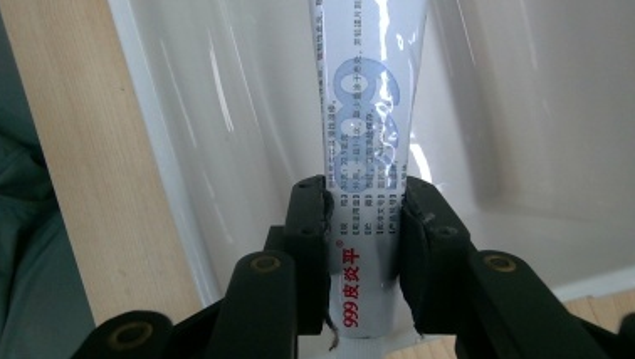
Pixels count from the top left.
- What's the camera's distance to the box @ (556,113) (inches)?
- 9.3 inches.
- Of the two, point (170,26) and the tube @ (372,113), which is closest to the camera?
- The tube @ (372,113), by the look of it.
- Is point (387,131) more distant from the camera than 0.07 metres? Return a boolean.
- True
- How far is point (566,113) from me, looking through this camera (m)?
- Approximately 0.234 metres.
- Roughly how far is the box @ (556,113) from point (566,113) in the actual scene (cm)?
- My estimate is 0.6 centimetres.
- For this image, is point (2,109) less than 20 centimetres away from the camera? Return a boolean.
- False
